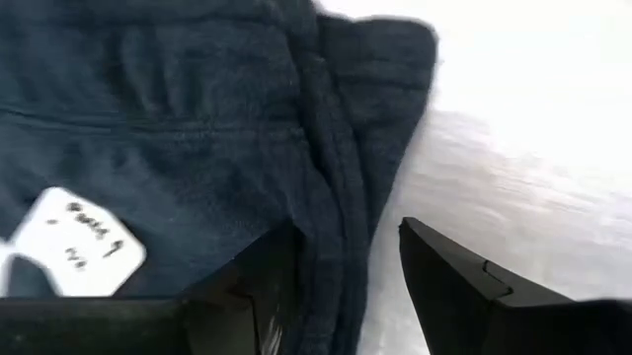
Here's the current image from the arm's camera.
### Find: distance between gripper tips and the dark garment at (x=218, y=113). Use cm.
6.6 cm

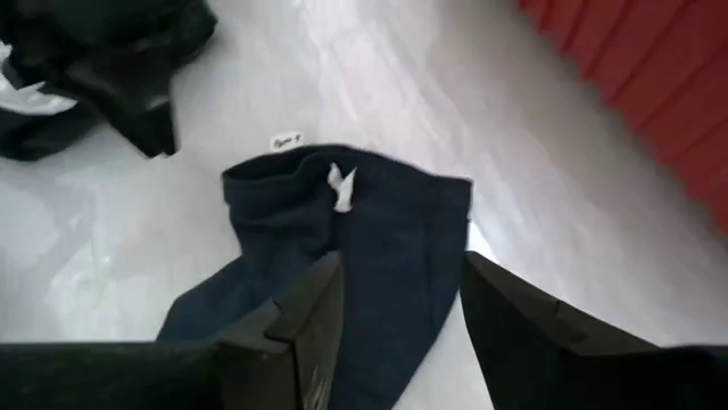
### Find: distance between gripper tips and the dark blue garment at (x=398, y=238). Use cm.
20.5 cm

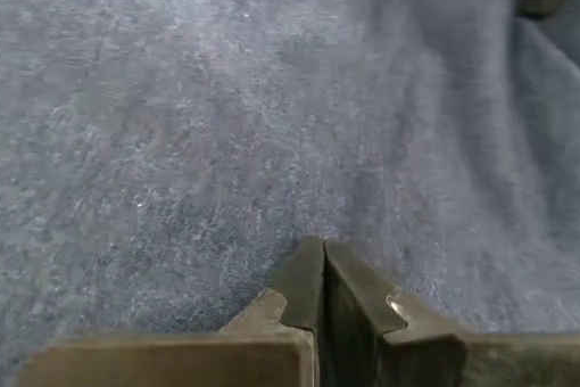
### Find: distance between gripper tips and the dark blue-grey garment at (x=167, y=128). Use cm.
5.8 cm

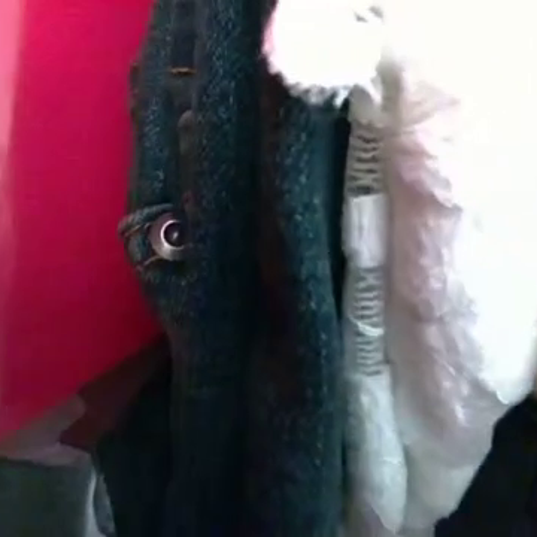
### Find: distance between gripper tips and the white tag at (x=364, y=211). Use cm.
5.5 cm

